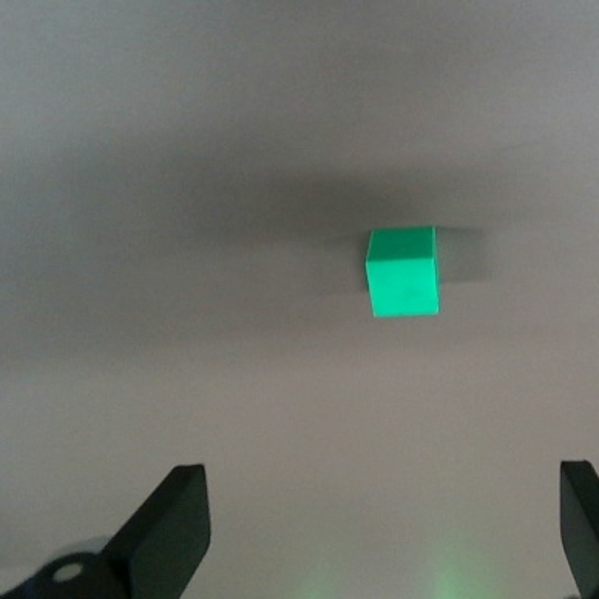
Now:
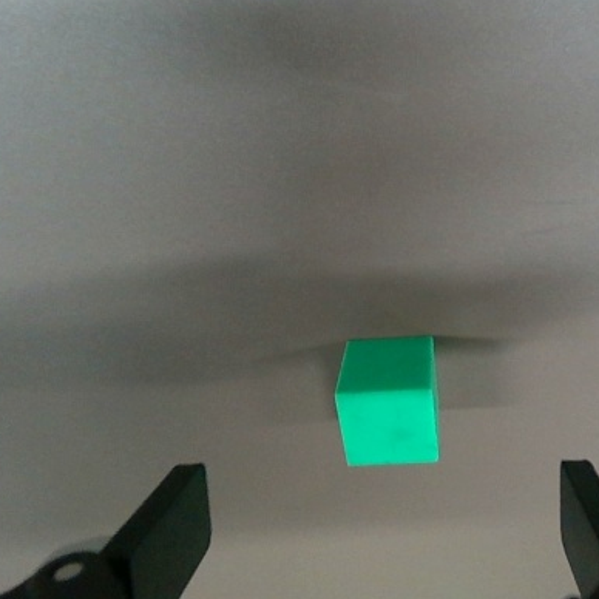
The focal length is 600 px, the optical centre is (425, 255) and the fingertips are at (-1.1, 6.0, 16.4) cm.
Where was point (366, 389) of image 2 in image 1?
[386, 258]
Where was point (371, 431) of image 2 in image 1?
[390, 289]
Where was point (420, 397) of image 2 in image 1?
[429, 259]
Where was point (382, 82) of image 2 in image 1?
[383, 12]
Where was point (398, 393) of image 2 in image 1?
[410, 261]
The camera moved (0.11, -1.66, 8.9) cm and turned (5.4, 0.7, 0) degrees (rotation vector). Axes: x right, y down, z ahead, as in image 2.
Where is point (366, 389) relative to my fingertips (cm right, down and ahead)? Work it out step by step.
In image 1: (386, 258)
Lens distortion: small
With the camera's turn undone = (386, 258) rotated by (-5.4, -0.7, 0) degrees = (378, 315)
Disparity in y = 315 - 389 = -74 px
Pixels from centre = 315 - 255 = 60 px
Depth = (focal length × move down - pixels from centre × move ahead) / disparity = (600 × (-1.66) - 60 × 8.9) / (-74) = (-996 - 534) / (-74) = -1530 / (-74) = 20.7 cm
Right of the camera = (x - centre x) × depth / focal length = (366 - 425) × 20.7 / 600 = -2.0 cm
Down from the camera = (y - centre y) × depth / focal length = (389 - 255) × 20.7 / 600 = 4.6 cm
From the fingertips = (right, down, depth) - fingertips = (-2.0, 4.6, 20.7) - (-1.1, 6.0, 16.4) = (-0.9, -1.4, 4.3) cm
Between the fingers? no
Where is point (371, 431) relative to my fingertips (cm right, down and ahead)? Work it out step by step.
In image 1: (390, 289)
Lens distortion: small
With the camera's turn undone = (390, 289) rotated by (-5.4, -0.7, 0) degrees = (382, 346)
Disparity in y = 346 - 431 = -85 px
Pixels from centre = 346 - 255 = 91 px
Depth = (focal length × move down - pixels from centre × move ahead) / disparity = (600 × (-1.66) - 91 × 8.9) / (-85) = (-996 - 809.9) / (-85) = -1805.9 / (-85) = 21.2 cm
Right of the camera = (x - centre x) × depth / focal length = (371 - 425) × 21.2 / 600 = -1.9 cm
Down from the camera = (y - centre y) × depth / focal length = (431 - 255) × 21.2 / 600 = 6.2 cm
From the fingertips = (right, down, depth) - fingertips = (-1.9, 6.2, 21.2) - (-1.1, 6.0, 16.4) = (-0.8, 0.2, 4.8) cm
Between the fingers? no
